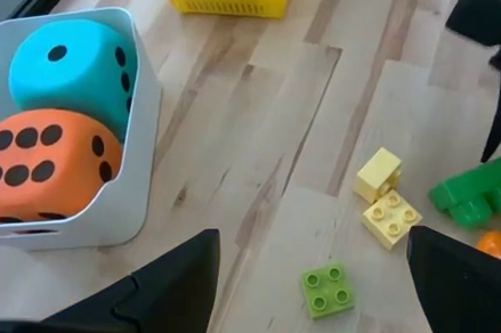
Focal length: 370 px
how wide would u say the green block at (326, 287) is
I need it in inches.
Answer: Just about 1.3 in.
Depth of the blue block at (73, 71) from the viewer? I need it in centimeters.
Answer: 28.4 cm or so.
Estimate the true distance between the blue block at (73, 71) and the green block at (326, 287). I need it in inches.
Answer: They're about 9.9 in apart.
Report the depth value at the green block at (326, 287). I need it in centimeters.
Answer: Depth: 25.8 cm.
